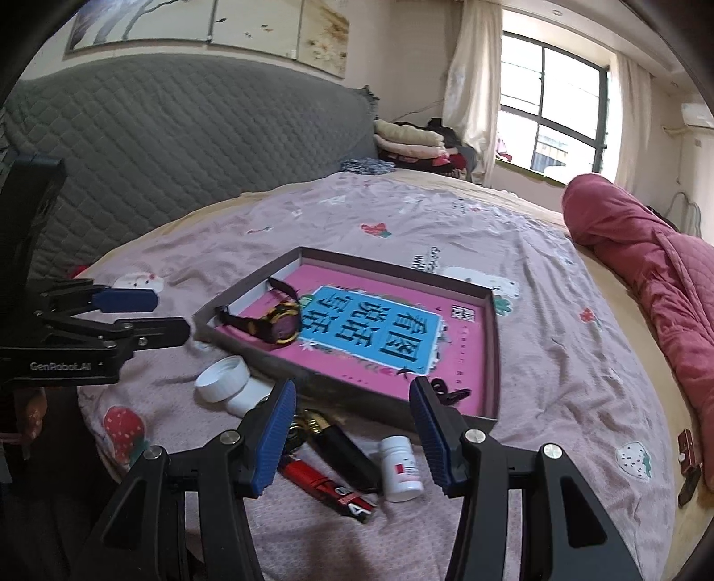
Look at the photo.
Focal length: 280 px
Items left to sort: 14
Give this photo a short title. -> Gripper over a cluttered bed
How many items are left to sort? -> 14 items
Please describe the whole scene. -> A bedroom is seen from behind black gripper jaws with blue tips, with another gripper at the left. On the patterned bedsheet are a shallow pink box lid holding a watch, and several small items in front of it, including a white bottle and a red and black object. Behind are a grey quilted headboard, folded bedding, a pink quilt and a window with pale curtains.
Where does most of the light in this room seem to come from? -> The window at the back
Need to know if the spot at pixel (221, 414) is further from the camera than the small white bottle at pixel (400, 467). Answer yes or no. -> Yes
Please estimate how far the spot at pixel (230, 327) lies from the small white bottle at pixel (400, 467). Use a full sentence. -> distance from the spot at pixel (230, 327) to the small white bottle at pixel (400, 467) is roughly 0.231 m
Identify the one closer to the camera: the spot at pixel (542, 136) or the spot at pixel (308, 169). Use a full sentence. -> Between the spot at pixel (542, 136) and the spot at pixel (308, 169), the lens is nearest to the spot at pixel (308, 169).
